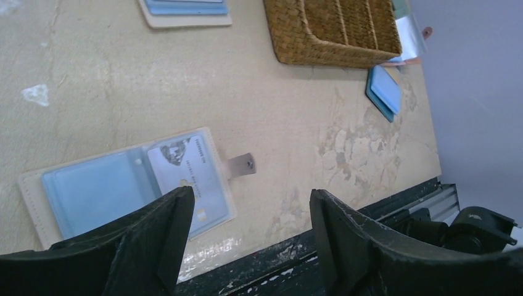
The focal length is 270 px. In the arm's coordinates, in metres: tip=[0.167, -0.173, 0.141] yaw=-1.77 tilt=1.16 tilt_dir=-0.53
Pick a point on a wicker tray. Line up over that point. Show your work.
Wicker tray: at (327, 32)
Where the gripper would land: (171, 197)
Gap right in the image ≈ 0.192 m
Gap up in the image ≈ 0.241 m
Image right, in the arm's axes = (cos(yaw), sin(yaw)) = (cos(-1.77), sin(-1.77)) = (-0.198, -0.980)
Image up, in the arm's axes = (-sin(yaw), cos(yaw)) = (0.980, -0.198)
Move = gap right * image right + gap up * image up = 0.192 * (-0.198, -0.980) + 0.241 * (0.980, -0.198) = (0.198, -0.236) m
Goal = tip + move = (0.167, -0.173) + (0.198, -0.236) = (0.365, -0.409) m
Distance to move = sqrt(0.198^2 + (-0.236)^2) = 0.308 m
Lined up before the move (within 0.02 m)? 0.308 >= 0.02, so no
